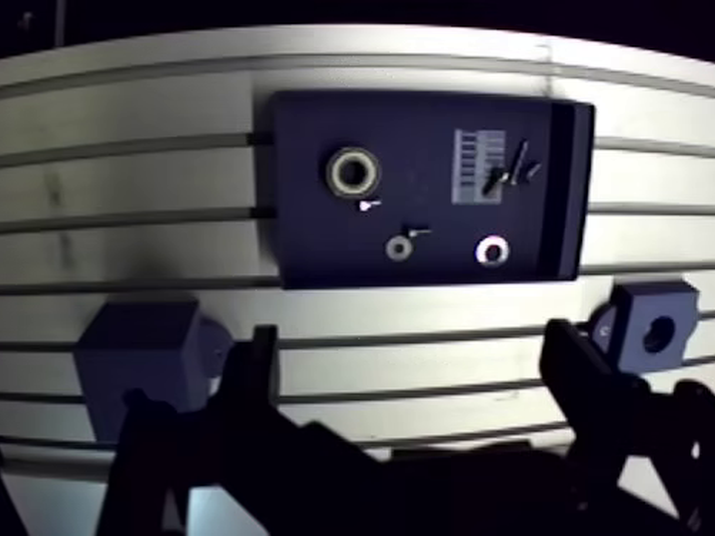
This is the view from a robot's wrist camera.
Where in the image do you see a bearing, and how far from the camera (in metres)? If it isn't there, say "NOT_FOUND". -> (351, 173), 0.349 meters
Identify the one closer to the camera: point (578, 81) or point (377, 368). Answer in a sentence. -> That would be point (578, 81).
